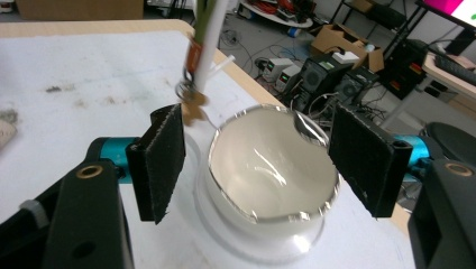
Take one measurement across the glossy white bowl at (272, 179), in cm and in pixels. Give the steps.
Actual span ≈ 13.4 cm
Edges: (251, 108), (288, 236)
Span in pixels = √((288 - 251)² + (236 - 108)²) = 133 px
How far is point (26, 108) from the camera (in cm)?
29.6
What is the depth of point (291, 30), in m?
2.762
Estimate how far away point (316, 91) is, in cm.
154.5
